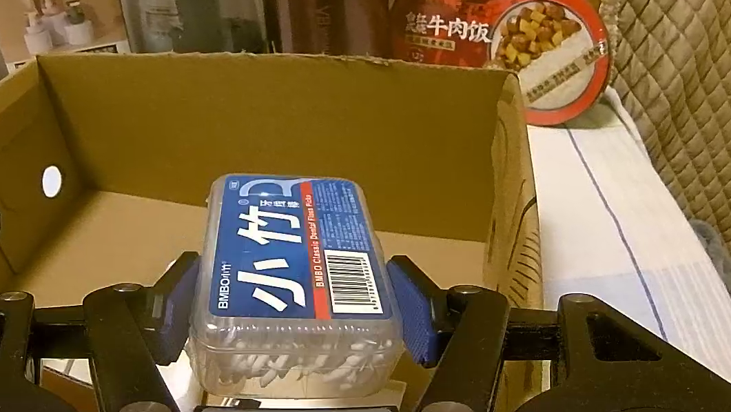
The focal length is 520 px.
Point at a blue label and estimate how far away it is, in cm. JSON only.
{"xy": [295, 242], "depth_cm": 13.6}
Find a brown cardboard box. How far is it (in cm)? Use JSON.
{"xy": [138, 133], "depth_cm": 36.8}
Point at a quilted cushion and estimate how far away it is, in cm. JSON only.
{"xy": [712, 12], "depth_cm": 42.4}
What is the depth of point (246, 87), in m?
0.317
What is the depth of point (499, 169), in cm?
24.5
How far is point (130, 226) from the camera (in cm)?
38.3
